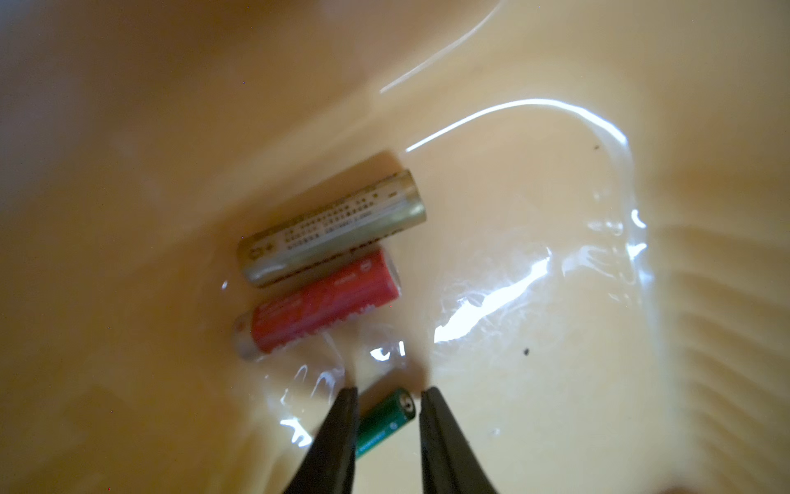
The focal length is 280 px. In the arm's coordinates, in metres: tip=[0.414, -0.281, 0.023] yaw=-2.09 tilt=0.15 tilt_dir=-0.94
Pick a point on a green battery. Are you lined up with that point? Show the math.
Green battery: pixel (393, 412)
Going straight down, the gripper lands at: (392, 399)
Gap right in the picture ≈ 0.000 m
Gap up in the picture ≈ -0.002 m
Picture right, in the arm's axes = (cos(yaw), sin(yaw)) = (cos(-2.09), sin(-2.09)) = (-0.496, -0.868)
Picture up, in the arm's axes = (-sin(yaw), cos(yaw)) = (0.868, -0.496)
Move = gap right × picture right + gap up × picture up = 0.000 × (-0.496, -0.868) + (-0.002) × (0.868, -0.496) = (-0.002, 0.001) m
New position = tip + move = (0.414, -0.281) + (-0.002, 0.001) = (0.412, -0.280) m
Length of the move = √((-0.002)² + 0.001²) = 0.002 m
Lined up (within 0.02 m)? 0.002 < 0.02, so yes
